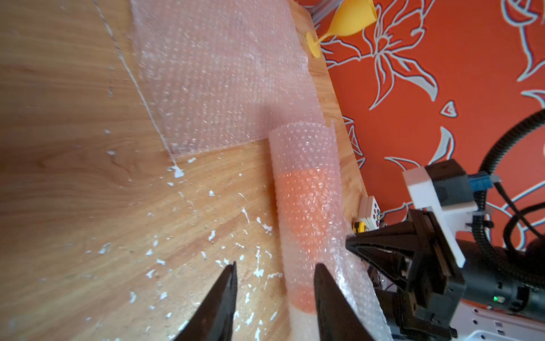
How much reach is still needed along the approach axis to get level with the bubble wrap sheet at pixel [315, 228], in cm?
Around 12.5 cm forward.
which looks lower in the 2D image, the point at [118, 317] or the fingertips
The point at [118, 317] is lower in the 2D image.
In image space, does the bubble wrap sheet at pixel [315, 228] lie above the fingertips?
Yes.
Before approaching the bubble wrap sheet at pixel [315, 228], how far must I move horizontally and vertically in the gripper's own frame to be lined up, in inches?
Go 2.1 in right and 3.6 in down.
